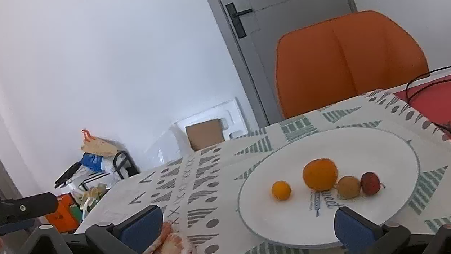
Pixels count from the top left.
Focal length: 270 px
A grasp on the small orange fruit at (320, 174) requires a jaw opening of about 4.1 cm.
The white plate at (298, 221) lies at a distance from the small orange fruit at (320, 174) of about 5.9 cm.
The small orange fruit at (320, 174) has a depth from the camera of 30.1 cm.
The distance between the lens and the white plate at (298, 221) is 28.7 cm.
